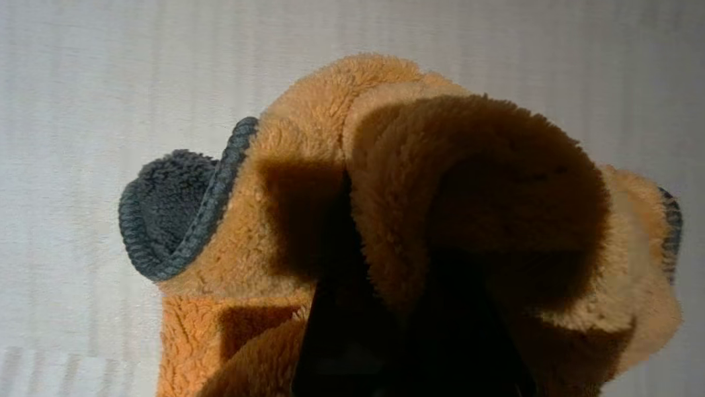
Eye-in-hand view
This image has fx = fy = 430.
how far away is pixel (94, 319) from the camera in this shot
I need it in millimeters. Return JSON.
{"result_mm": 179}

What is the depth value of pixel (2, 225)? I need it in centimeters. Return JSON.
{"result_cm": 18.0}

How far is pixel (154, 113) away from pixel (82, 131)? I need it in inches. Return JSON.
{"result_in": 1.2}

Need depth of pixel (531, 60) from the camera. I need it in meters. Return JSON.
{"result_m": 0.194}

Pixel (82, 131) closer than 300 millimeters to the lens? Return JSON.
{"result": true}

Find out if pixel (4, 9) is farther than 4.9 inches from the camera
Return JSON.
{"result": true}

